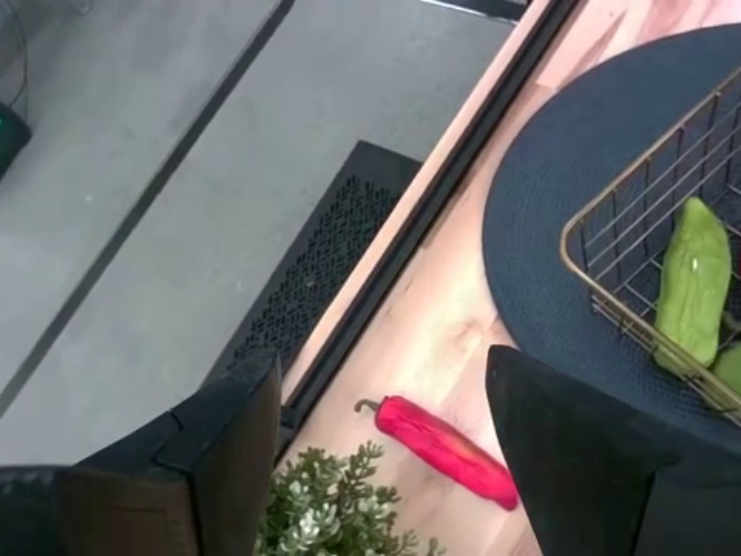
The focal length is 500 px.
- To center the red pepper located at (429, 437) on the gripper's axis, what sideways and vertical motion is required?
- To center the red pepper located at (429, 437) on the tool axis, the gripper moves 0.062 meters right and 0.190 meters down.
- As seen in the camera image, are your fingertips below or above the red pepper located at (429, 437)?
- In the camera image, the fingertips are above the red pepper located at (429, 437).
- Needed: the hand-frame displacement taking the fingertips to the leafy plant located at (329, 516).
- Estimate: 0.015 meters left, 0.162 meters down and 0.120 meters forward.
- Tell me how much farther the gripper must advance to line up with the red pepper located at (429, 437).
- Roughly 0.228 meters.
